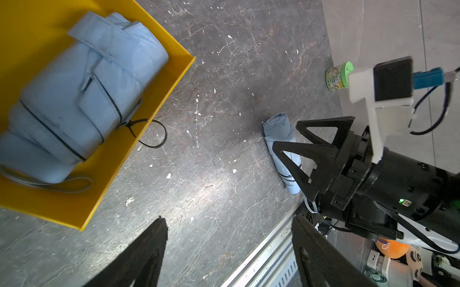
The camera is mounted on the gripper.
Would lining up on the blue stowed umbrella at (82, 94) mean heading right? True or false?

false

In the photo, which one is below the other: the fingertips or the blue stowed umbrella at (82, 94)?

The fingertips.

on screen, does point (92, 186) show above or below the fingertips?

Above.

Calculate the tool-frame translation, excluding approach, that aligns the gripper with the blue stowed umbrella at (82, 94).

Left by 13.0 cm, up by 5.6 cm.

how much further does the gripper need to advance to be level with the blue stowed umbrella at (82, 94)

Approximately 8.0 cm.

